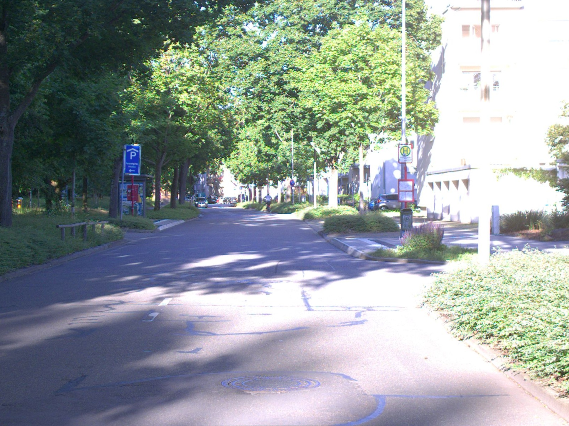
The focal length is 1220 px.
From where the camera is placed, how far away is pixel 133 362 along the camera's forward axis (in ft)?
36.0

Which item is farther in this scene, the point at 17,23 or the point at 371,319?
the point at 17,23

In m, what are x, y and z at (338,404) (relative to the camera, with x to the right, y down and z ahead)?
(0.39, 1.38, 8.83)

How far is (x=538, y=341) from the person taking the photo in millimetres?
10180

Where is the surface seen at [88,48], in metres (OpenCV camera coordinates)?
(-4.88, -4.07, 30.22)

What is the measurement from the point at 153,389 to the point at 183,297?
8.51 m

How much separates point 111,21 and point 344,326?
15.4 metres

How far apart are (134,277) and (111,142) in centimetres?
1856

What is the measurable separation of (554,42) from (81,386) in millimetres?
64585

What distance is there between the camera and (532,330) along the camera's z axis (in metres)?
10.4

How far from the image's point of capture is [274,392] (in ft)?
30.4

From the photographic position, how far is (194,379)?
32.7 feet

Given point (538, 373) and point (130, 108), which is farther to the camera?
point (130, 108)

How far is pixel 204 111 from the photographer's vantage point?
75074 millimetres

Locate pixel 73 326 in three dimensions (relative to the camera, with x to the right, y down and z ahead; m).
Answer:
(-2.45, 1.31, 14.12)

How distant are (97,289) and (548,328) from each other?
36.4 ft

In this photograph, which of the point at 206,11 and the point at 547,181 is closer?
the point at 206,11

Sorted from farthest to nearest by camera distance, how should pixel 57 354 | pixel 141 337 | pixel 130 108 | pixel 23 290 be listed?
1. pixel 130 108
2. pixel 23 290
3. pixel 141 337
4. pixel 57 354

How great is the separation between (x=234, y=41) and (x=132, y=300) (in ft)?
174

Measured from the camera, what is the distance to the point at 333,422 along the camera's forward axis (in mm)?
8103

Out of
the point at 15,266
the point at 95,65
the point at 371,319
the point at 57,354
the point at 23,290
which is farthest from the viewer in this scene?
the point at 95,65

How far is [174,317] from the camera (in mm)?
15156

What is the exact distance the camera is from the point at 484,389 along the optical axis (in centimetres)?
955
